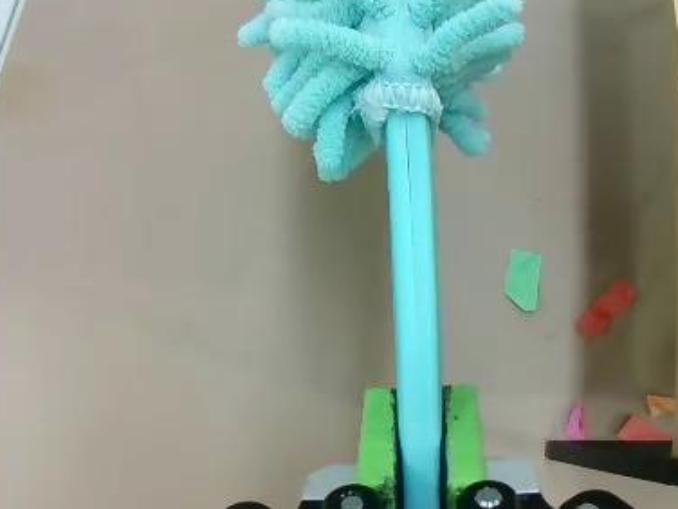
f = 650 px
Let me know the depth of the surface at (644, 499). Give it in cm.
36.3

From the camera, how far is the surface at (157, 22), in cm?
43.0

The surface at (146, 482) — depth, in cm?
36.8

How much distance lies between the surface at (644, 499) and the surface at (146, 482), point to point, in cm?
31.1

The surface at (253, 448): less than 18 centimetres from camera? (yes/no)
No.

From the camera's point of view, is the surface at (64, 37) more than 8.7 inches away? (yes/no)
Yes.

